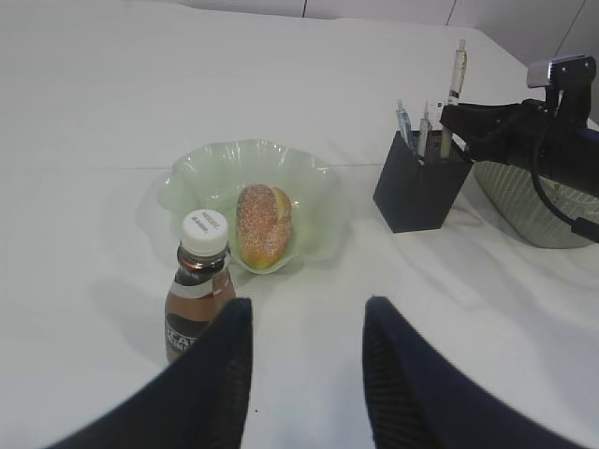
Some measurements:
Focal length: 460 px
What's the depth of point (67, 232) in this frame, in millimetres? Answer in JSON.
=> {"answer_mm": 507}
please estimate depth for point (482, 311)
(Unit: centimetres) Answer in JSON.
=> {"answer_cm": 51.4}
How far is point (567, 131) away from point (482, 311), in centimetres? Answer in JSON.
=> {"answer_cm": 21.0}
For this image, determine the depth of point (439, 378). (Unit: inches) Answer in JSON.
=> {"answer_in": 3.2}
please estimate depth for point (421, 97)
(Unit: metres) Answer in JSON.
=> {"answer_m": 0.902}
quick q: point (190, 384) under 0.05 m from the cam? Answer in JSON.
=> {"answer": false}
